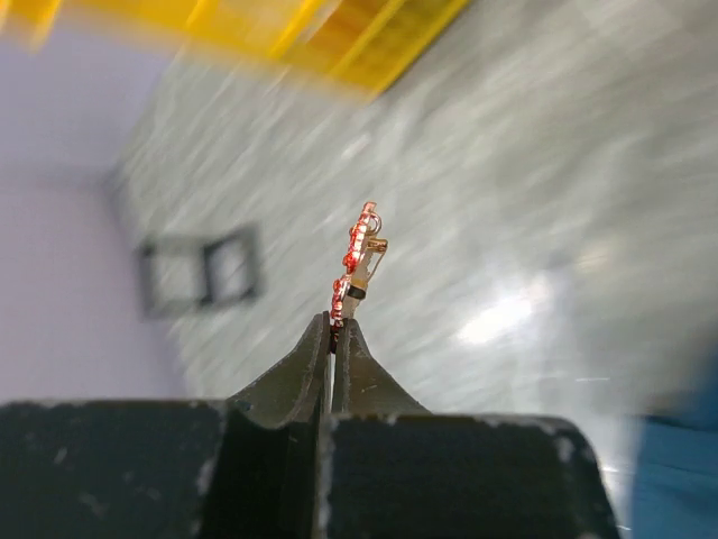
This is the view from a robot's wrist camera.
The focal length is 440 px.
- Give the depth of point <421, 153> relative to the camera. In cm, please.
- 31.5 cm
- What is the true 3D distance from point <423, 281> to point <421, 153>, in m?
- 0.092 m
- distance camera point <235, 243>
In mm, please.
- 438 mm
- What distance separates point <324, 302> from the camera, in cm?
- 37.0 cm
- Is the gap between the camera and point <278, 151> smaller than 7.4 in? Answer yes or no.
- no
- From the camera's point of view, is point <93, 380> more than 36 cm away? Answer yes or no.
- yes
